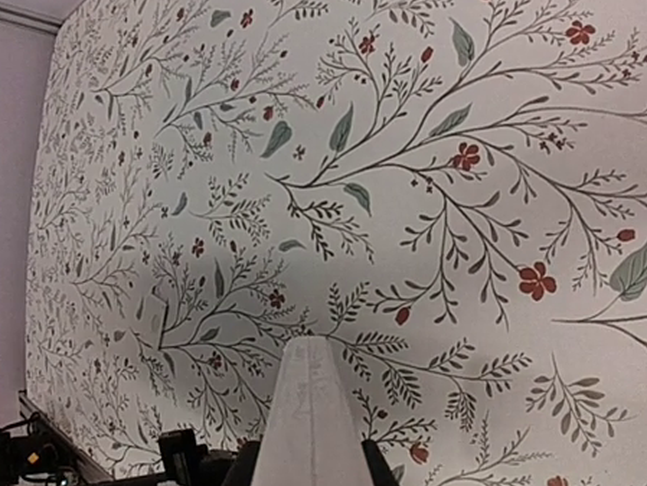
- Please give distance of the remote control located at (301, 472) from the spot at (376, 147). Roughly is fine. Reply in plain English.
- It comes to 241 millimeters.
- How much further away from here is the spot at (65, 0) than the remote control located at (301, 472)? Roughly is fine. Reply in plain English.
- Something like 683 millimeters.
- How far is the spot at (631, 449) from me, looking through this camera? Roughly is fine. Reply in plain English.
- It's about 184 millimeters away.
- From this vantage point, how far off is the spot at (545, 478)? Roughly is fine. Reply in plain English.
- Roughly 210 millimeters.
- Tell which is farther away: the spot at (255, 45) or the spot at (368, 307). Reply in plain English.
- Probably the spot at (255, 45).
